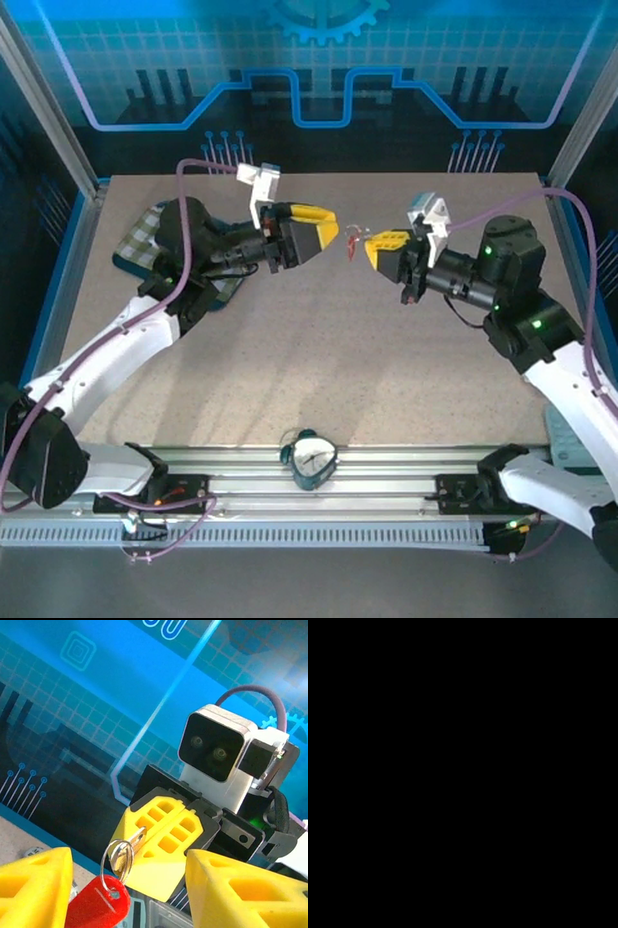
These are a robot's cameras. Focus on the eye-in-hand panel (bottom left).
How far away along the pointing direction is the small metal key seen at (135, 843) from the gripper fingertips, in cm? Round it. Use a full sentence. Looking down the gripper's axis, the fingertips are behind the small metal key seen at (135, 843) by 4 centimetres.
